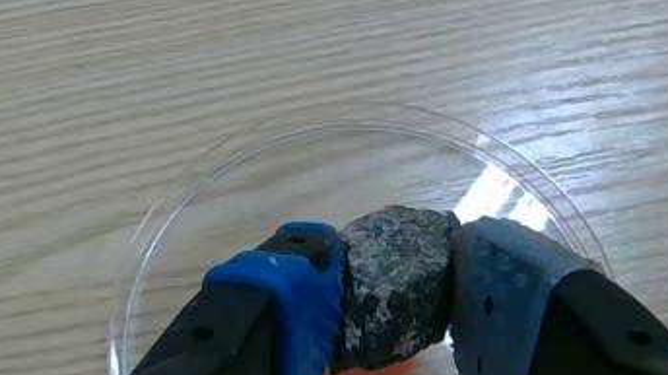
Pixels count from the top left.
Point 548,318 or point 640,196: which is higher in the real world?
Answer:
point 548,318
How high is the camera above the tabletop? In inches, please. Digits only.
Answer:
5.4
